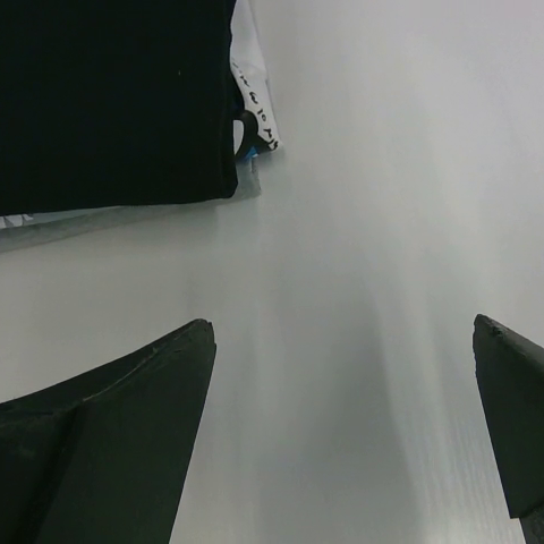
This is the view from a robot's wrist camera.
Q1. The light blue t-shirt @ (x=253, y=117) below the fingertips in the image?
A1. No.

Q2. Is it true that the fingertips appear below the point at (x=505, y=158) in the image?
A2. Yes.

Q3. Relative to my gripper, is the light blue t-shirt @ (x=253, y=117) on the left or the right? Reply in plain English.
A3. That's left.

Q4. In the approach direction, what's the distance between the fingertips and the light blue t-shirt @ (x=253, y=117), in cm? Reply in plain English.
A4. 12.3 centimetres or so.

